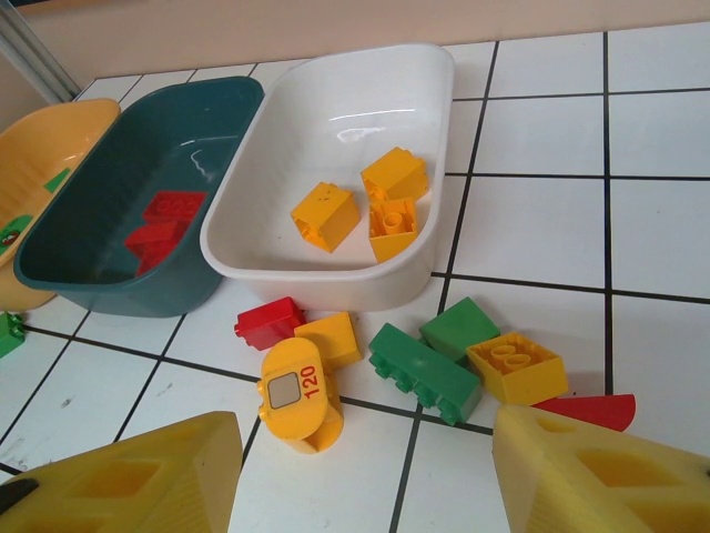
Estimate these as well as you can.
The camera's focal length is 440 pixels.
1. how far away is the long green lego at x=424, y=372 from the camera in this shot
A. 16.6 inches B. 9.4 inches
B
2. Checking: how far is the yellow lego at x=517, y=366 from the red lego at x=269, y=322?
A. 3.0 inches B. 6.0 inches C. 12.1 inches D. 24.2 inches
B
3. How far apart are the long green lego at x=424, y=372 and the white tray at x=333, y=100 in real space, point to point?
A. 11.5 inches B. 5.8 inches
A
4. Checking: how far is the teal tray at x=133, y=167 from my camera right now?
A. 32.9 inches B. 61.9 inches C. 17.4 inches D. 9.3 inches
C
